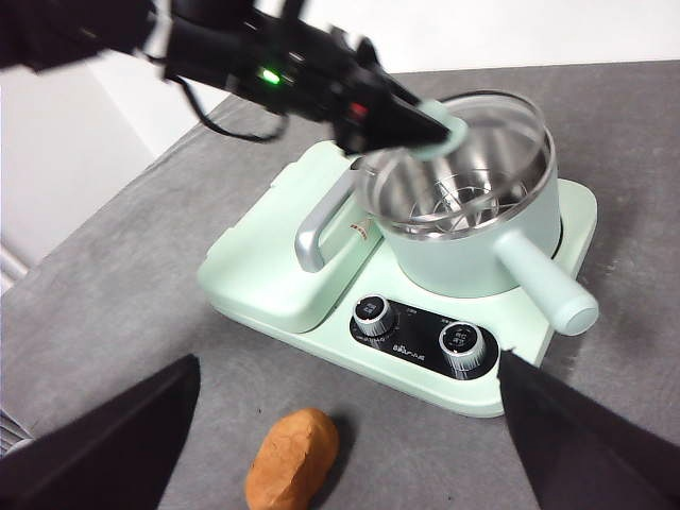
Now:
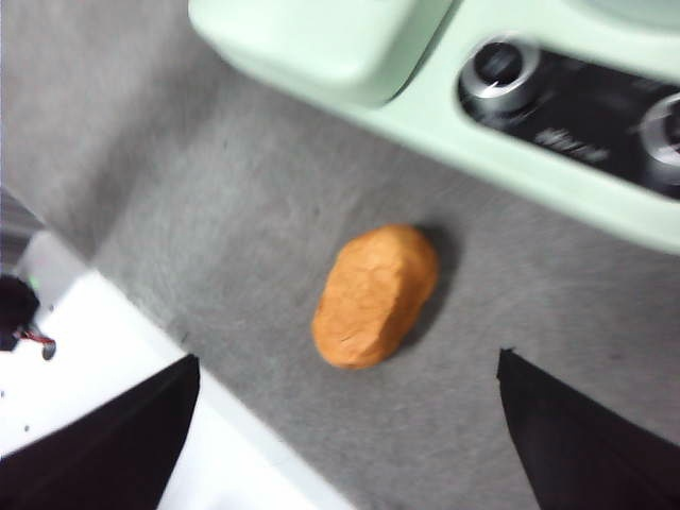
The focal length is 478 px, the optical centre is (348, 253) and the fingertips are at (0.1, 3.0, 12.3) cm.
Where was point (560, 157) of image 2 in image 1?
[404, 359]
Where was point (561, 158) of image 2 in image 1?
[405, 360]
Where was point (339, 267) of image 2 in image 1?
[270, 436]
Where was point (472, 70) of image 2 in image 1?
[357, 311]
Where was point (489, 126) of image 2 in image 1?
[367, 344]
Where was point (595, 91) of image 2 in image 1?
[420, 323]
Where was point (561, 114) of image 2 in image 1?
[404, 335]
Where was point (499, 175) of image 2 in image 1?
[374, 373]
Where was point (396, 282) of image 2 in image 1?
[308, 442]
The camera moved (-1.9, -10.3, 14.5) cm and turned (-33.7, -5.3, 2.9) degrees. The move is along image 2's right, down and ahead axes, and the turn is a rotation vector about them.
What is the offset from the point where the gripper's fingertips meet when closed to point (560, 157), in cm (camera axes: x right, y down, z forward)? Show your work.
Same point in image 1: (404, 359)
Lens distortion: small
Corrected for the turn = (404, 359) rotated by (33.7, 5.3, -2.9) degrees = (453, 62)
Shift in x = 453 - 560 = -107 px
Pixels from centre = 453 - 348 = 105 px
Depth = (focal length × move right - pixels from centre × move ahead) / shift = (478 × (-1.9) - 105 × 14.5) / (-107) = (-908.2 - 1522.5) / (-107) = -2430.7 / (-107) = 22.7 cm
Right of the camera = (x - centre x) × depth / focal length = (560 - 348) × 22.7 / 478 = 10.1 cm
Down from the camera = (y - centre y) × depth / focal length = (157 - 253) × 22.7 / 478 = -4.6 cm
Offset = (right, down, depth) - fingertips = (10.1, -4.6, 22.7) - (0.1, 3.0, 12.3) = (10.0, -7.6, 10.4) cm
Between the fingers? no
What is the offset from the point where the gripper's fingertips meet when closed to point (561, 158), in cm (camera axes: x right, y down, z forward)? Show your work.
Same point in image 1: (405, 360)
Lens distortion: small
Corrected for the turn = (405, 360) rotated by (33.7, 5.3, -2.9) degrees = (454, 63)
Shift in x = 454 - 561 = -107 px
Pixels from centre = 454 - 348 = 106 px
Depth = (focal length × move right - pixels from centre × move ahead) / shift = (478 × (-1.9) - 106 × 14.5) / (-107) = (-908.2 - 1537) / (-107) = -2445.2 / (-107) = 22.9 cm
Right of the camera = (x - centre x) × depth / focal length = (561 - 348) × 22.9 / 478 = 10.2 cm
Down from the camera = (y - centre y) × depth / focal length = (158 - 253) × 22.9 / 478 = -4.6 cm
Offset = (right, down, depth) - fingertips = (10.2, -4.6, 22.9) - (0.1, 3.0, 12.3) = (10.1, -7.6, 10.6) cm
Between the fingers? no
